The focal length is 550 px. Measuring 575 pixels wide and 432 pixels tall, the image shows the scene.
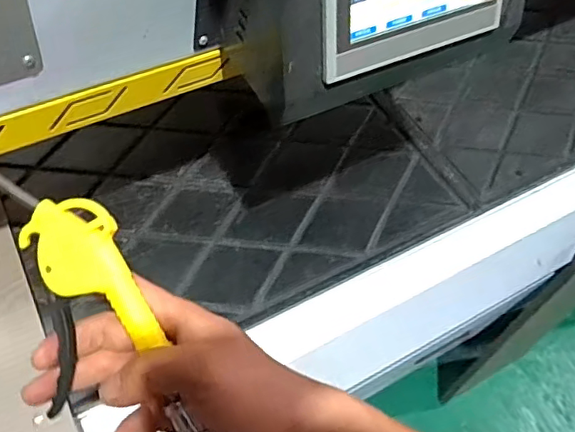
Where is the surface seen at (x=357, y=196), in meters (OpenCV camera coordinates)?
(0.096, -0.031, 0.819)

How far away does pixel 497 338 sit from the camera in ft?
4.617

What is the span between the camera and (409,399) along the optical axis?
1691mm

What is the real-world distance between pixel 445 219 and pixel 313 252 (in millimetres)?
204

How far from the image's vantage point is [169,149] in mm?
1093

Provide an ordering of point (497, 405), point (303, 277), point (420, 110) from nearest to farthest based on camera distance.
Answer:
point (303, 277) → point (420, 110) → point (497, 405)

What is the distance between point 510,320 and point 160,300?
1146 mm

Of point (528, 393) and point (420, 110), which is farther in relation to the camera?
point (528, 393)

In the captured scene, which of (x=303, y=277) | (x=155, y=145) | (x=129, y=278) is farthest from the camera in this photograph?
(x=155, y=145)

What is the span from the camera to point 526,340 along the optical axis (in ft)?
5.681

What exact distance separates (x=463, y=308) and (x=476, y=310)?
0.023 m

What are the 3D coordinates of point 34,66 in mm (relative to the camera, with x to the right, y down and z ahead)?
(-212, -125, 429)

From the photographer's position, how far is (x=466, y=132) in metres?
0.917

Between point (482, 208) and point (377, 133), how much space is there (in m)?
0.183

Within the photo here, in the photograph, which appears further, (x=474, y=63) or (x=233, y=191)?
(x=474, y=63)

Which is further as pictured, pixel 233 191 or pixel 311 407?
pixel 233 191

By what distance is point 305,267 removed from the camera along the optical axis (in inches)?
29.99

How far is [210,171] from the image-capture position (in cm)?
79.0

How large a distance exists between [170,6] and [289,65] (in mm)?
122

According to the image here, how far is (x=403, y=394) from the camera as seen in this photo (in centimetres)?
169.2

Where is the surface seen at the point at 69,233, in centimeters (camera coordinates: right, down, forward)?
(-13.3, 1.1, 32.6)

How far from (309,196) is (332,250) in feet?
0.276

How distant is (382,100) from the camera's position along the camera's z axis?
901 millimetres
